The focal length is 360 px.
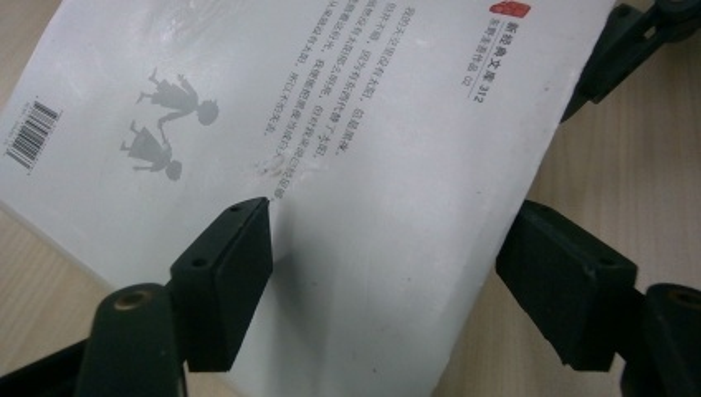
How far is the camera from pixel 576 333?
6.5cm

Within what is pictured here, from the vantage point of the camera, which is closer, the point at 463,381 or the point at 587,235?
the point at 587,235

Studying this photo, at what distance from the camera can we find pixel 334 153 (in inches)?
3.76

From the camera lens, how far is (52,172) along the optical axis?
15.5cm

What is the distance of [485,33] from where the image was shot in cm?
8.9

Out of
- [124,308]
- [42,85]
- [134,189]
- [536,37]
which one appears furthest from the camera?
[42,85]

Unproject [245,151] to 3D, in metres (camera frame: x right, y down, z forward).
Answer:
(-0.031, -0.014, 0.107)

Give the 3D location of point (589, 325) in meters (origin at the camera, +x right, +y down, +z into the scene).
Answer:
(0.042, 0.022, 0.063)

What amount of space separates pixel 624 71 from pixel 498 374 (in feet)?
0.352

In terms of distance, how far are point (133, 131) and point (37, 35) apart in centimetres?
21.6

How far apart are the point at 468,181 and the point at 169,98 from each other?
0.119 meters

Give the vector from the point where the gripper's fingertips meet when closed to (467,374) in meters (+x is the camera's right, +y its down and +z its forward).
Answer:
(0.032, 0.056, 0.015)

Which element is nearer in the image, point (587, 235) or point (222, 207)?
point (587, 235)

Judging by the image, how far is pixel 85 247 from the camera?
0.147m

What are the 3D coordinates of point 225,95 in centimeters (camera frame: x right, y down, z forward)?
(-4.1, -3.4, 11.9)

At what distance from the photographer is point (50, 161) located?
0.157m

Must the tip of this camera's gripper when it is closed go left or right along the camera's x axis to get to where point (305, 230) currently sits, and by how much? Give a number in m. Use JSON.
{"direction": "left", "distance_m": 0.022}

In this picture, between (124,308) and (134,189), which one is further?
(134,189)

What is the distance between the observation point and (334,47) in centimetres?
11.7

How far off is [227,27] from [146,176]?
0.063 metres

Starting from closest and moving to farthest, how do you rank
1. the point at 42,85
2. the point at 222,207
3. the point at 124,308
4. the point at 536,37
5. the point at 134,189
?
the point at 124,308, the point at 536,37, the point at 222,207, the point at 134,189, the point at 42,85

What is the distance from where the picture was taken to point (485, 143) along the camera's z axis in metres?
0.085

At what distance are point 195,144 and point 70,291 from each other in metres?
0.112

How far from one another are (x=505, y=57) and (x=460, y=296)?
0.059 meters

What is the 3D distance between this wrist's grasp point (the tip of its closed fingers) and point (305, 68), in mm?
55

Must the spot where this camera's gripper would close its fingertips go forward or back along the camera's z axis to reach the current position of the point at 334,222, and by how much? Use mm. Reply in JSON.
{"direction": "back", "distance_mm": 21}

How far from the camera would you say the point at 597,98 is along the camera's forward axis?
115 mm
